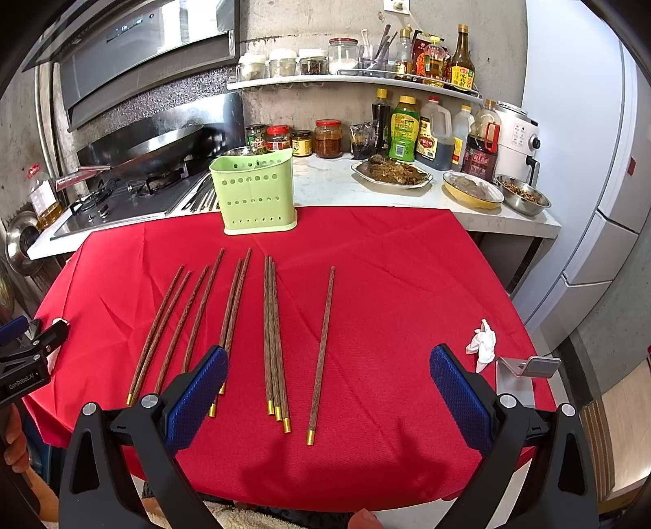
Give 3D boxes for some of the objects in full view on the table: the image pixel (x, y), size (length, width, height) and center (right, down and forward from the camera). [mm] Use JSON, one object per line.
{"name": "crumpled white tissue", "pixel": [483, 343], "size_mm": [54, 38, 30], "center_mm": [193, 99, 254]}

